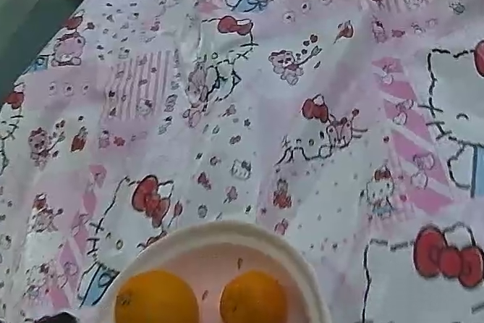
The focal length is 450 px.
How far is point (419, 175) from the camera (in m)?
0.268
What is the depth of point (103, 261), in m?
0.391
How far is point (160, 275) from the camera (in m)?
0.303
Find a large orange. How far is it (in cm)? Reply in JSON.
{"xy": [155, 305], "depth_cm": 28.5}
